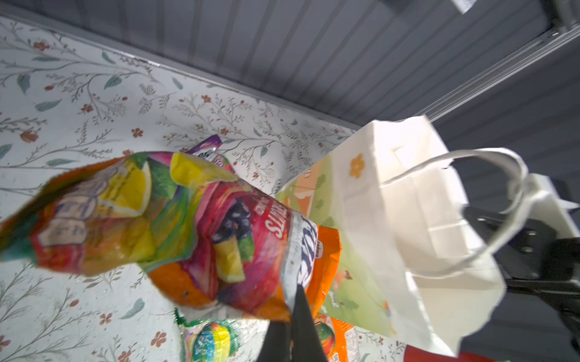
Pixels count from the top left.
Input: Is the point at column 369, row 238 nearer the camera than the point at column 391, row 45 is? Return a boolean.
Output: True
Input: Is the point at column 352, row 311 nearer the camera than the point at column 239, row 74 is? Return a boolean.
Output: True
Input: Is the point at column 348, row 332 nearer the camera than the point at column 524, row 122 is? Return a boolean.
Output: True
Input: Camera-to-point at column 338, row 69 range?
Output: Approx. 50.5 cm.
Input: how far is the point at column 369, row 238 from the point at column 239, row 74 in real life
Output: Approx. 46.1 cm.
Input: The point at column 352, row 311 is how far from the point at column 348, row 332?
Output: Approx. 16.8 cm.
